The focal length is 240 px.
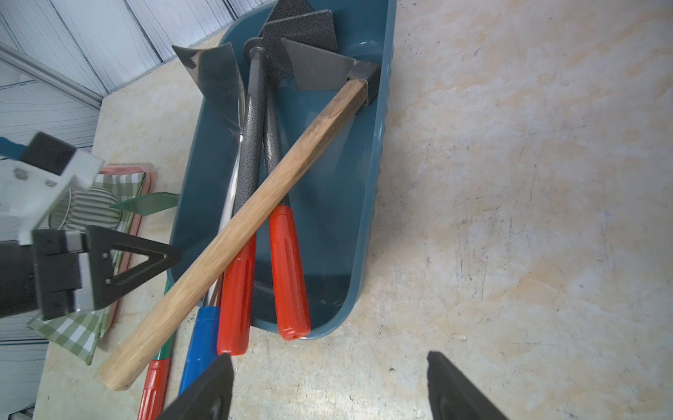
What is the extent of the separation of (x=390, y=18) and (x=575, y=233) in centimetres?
22.8

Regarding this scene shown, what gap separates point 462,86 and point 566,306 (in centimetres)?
21.3

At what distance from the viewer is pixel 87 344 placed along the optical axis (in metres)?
0.41

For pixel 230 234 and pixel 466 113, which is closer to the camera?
pixel 230 234

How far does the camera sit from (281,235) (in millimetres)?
199

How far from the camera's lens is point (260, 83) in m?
0.27

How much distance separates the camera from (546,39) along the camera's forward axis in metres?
0.23

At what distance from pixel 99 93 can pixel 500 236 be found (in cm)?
98.1

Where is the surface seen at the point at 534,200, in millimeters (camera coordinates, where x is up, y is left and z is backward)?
(18, -178, -207)

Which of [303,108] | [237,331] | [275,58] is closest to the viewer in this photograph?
[237,331]

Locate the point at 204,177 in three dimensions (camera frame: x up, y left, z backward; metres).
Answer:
(0.052, 0.160, -0.297)

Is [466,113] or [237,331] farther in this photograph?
[466,113]

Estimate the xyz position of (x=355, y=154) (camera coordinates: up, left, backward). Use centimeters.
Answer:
(7.6, -2.9, -28.6)

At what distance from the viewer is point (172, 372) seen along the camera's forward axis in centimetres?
34.4

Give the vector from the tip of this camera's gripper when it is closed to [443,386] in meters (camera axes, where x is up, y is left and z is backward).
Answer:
(-0.001, -0.037, 0.016)

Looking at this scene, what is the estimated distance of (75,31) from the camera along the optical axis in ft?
1.79

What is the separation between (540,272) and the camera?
0.644 ft

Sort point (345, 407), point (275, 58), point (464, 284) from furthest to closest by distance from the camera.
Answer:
1. point (275, 58)
2. point (345, 407)
3. point (464, 284)

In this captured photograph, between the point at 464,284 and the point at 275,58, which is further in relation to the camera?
the point at 275,58

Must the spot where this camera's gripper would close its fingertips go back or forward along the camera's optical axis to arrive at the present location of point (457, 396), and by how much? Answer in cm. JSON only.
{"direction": "back", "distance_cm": 2.5}

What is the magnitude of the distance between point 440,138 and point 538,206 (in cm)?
10.5

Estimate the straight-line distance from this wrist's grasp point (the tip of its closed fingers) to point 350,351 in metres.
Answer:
0.17

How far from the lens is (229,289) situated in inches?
7.64

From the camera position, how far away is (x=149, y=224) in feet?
1.44

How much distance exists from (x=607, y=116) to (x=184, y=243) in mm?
428

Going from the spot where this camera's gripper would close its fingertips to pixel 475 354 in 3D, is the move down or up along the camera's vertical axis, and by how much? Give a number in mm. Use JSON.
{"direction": "down", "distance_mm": 56}

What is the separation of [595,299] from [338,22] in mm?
358
